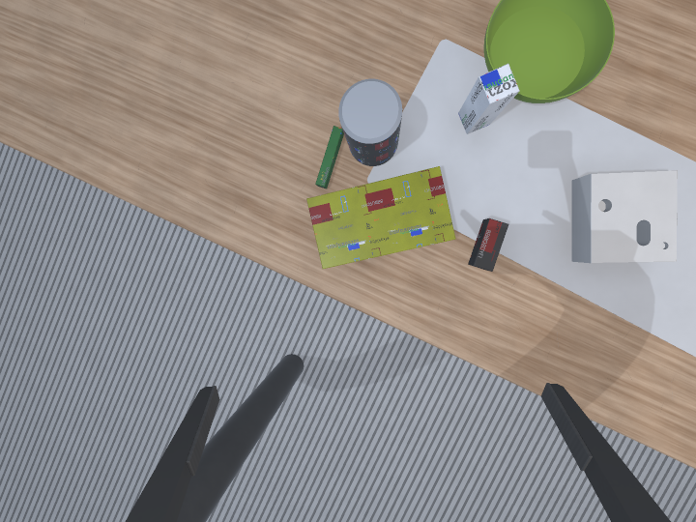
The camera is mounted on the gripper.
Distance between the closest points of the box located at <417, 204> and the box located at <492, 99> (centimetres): 6 centimeters
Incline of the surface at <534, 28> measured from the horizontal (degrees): 0 deg
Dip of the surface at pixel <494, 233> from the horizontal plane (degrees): 0 deg
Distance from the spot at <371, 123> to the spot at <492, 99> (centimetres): 13 centimeters
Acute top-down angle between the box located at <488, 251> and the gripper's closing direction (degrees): 72 deg
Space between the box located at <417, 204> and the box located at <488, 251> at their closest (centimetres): 3 centimeters
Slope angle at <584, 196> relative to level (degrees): 90 deg
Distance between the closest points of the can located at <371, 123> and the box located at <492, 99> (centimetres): 8 centimeters
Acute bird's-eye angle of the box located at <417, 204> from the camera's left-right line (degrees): 13 deg
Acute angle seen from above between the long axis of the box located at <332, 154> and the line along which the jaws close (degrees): 72 deg
